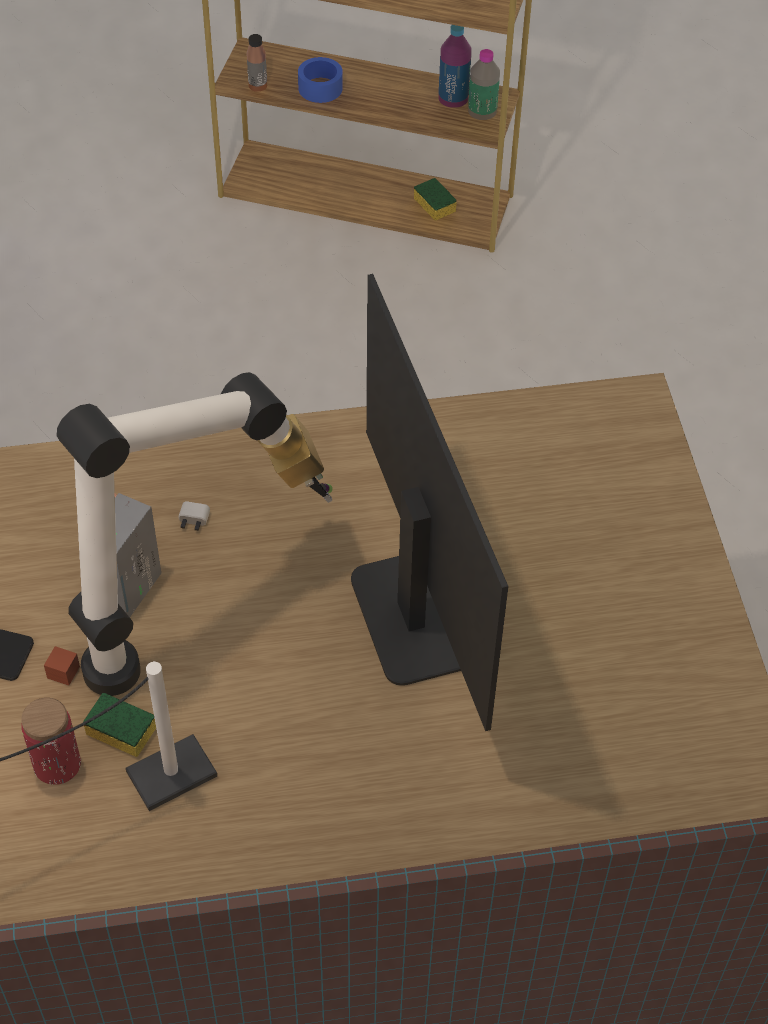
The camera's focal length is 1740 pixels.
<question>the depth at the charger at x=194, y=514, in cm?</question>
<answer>Approx. 269 centimeters.</answer>
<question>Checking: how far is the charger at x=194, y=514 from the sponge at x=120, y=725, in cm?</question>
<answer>Approx. 39 centimeters.</answer>
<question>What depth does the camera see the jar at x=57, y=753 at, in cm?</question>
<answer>Approx. 236 centimeters.</answer>
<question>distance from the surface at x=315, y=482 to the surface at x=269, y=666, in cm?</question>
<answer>Approx. 28 centimeters.</answer>
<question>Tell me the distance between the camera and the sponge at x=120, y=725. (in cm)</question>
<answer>Approx. 244 centimeters.</answer>
